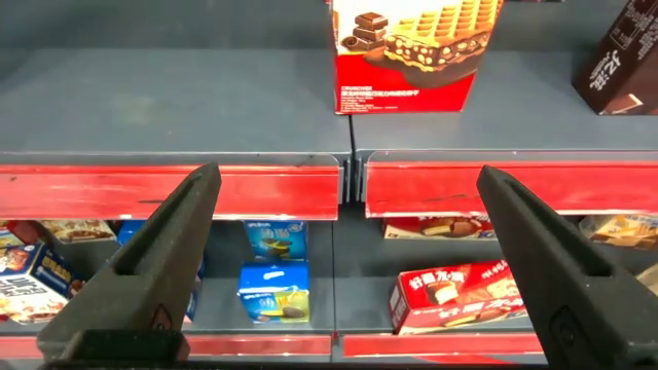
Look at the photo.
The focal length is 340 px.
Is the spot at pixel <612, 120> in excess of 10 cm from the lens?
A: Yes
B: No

A

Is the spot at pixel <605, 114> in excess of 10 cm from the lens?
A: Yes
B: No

A

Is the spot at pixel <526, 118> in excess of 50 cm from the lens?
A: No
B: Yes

A

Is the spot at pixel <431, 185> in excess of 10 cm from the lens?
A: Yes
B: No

A

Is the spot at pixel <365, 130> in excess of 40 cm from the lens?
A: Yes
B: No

B

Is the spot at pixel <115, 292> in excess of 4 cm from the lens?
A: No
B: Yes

B

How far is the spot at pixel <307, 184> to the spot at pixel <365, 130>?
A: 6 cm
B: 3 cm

A

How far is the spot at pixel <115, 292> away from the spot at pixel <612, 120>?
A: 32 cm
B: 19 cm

A

